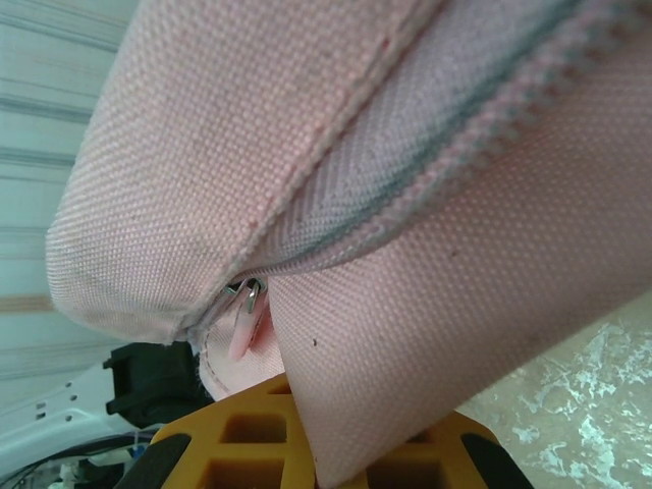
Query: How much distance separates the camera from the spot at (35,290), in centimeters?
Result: 62.5 centimeters.
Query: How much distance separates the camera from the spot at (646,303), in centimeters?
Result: 16.6 centimeters.
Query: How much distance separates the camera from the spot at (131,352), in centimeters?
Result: 40.8 centimeters.
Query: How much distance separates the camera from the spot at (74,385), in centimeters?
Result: 39.2 centimeters.
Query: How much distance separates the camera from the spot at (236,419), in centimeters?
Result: 6.9 centimeters.
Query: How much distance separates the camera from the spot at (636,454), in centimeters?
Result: 16.8 centimeters.
